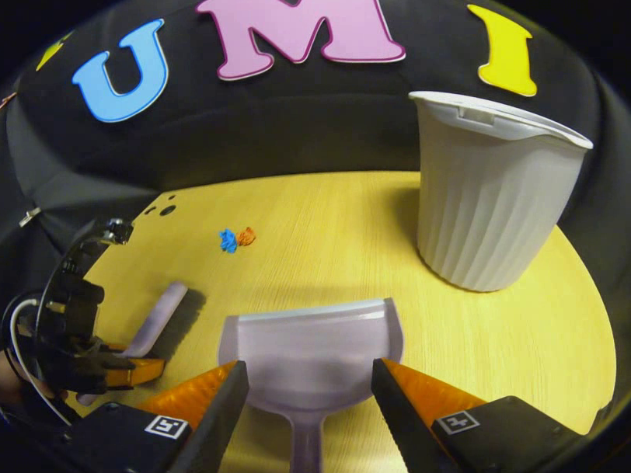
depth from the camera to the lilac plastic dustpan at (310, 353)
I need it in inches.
About 9.1 in.
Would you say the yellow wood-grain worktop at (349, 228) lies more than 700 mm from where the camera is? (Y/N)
N.
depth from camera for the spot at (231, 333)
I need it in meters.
About 0.248 m.
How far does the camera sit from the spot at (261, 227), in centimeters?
About 44.3 cm.
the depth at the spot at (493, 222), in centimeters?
About 19.9 cm.
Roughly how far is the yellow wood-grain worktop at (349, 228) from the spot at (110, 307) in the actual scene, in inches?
About 18.3 in.
